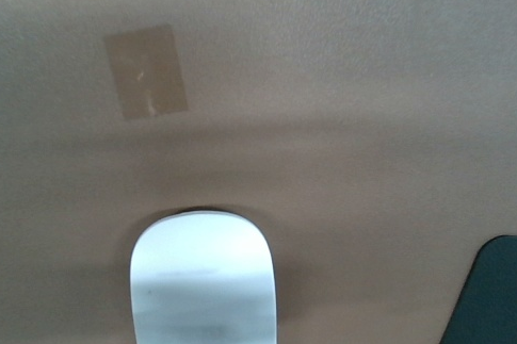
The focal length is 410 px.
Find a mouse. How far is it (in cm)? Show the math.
Pixel: (205, 313)
Edges: (133, 320), (276, 310)
Size in the image = sqrt((276 - 133)^2 + (320 - 310)^2) = 143 px
Actual size ≈ 6.0 cm
Distance = focal length * actual size / size in the image = 410 * 6.0 / 143 = 17.2 cm
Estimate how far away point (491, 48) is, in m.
0.151
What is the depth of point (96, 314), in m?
0.187
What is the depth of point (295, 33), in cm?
14.4
